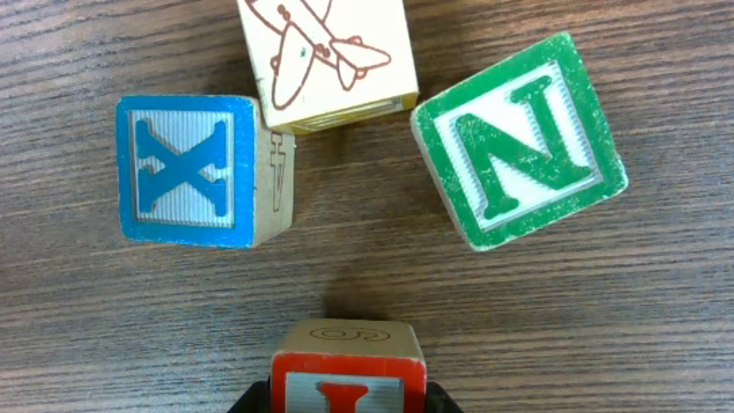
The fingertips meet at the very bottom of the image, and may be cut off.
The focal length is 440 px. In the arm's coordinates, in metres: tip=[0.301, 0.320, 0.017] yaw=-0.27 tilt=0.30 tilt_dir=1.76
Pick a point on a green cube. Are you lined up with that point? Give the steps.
Green cube: at (511, 130)
Going straight down, the gripper lands at: (346, 403)
Error right in the picture ~ 0.029 m
Error up in the picture ~ 0.057 m
Picture right, in the arm's axes = (cos(yaw), sin(yaw)) = (cos(-0.27), sin(-0.27)) = (0.964, -0.267)
Picture up, in the arm's axes = (-sin(yaw), cos(yaw)) = (0.267, 0.964)
Move = error right * picture right + error up * picture up = 0.029 * (0.964, -0.267) + 0.057 * (0.267, 0.964) = (0.043, 0.047) m
Target = tip + move = (0.301, 0.320) + (0.043, 0.047) = (0.344, 0.367) m
Distance to move = sqrt(0.043**2 + 0.047**2) = 0.064 m
Lined up (within 0.02 m)? 0.064 >= 0.02, so no
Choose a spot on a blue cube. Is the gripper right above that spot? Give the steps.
Blue cube: at (206, 163)
Going straight down, the gripper lands at: (346, 403)
Error right in the picture ~ -0.029 m
Error up in the picture ~ 0.051 m
Picture right, in the arm's axes = (cos(yaw), sin(yaw)) = (cos(-0.27), sin(-0.27)) = (0.964, -0.267)
Picture up, in the arm's axes = (-sin(yaw), cos(yaw)) = (0.267, 0.964)
Move = error right * picture right + error up * picture up = -0.029 * (0.964, -0.267) + 0.051 * (0.267, 0.964) = (-0.014, 0.057) m
Target = tip + move = (0.301, 0.320) + (-0.014, 0.057) = (0.287, 0.377) m
Distance to move = sqrt((-0.014)**2 + 0.057**2) = 0.059 m
Lined up (within 0.02 m)? 0.059 >= 0.02, so no
